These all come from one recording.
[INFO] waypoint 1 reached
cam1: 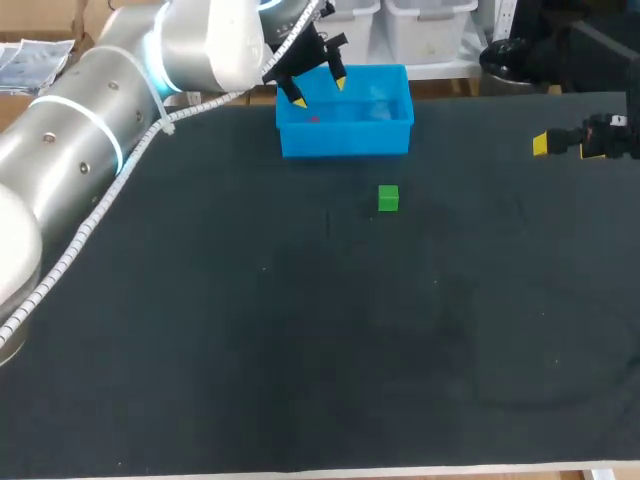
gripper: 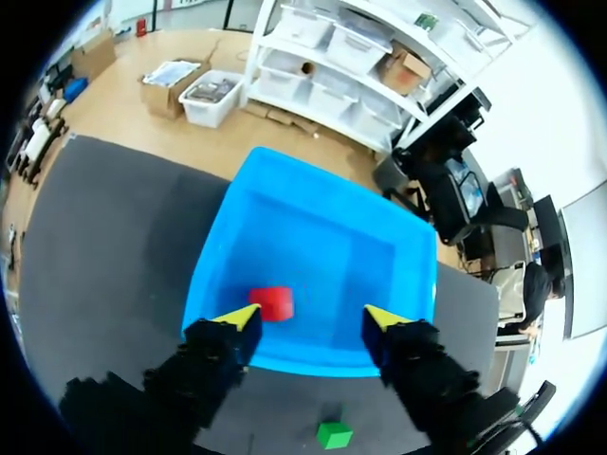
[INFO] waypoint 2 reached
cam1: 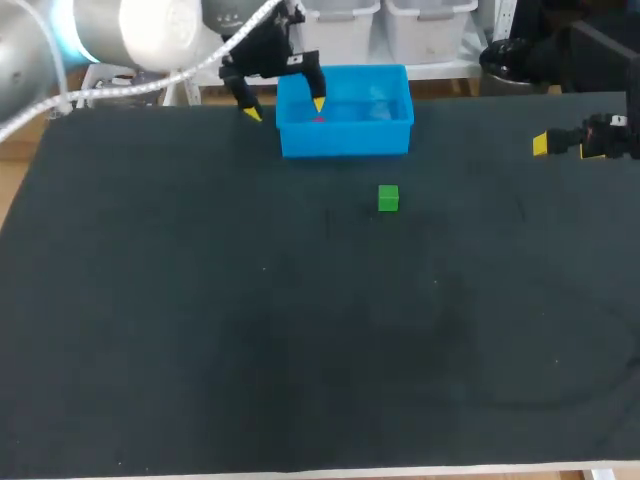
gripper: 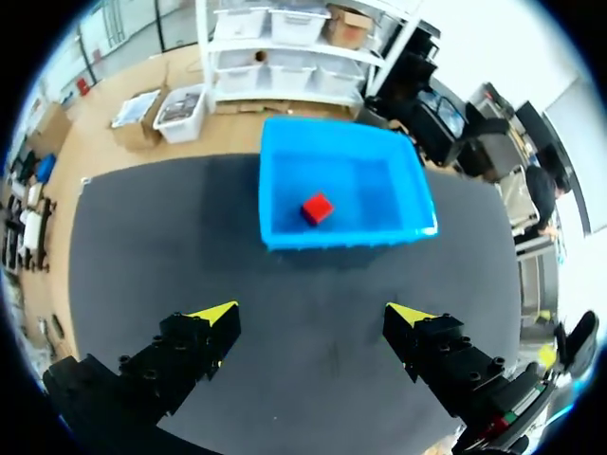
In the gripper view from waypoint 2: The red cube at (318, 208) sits twenty-five centimetres from the camera.
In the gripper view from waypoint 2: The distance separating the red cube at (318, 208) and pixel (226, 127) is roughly one hundred twenty-seven centimetres.
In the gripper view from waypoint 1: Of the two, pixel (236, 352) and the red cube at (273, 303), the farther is the red cube at (273, 303).
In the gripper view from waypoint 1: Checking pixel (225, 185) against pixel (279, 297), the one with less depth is pixel (279, 297).
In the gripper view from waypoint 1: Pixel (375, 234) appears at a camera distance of twenty-five centimetres.
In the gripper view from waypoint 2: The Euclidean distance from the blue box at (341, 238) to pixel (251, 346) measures seventeen centimetres.
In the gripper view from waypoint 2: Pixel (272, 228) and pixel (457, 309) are thirty-seven centimetres apart.
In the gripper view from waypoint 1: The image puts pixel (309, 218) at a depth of twenty-three centimetres.
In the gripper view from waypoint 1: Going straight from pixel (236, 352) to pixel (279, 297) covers nine centimetres.
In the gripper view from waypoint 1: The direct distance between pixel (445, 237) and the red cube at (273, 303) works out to one hundred eight centimetres.
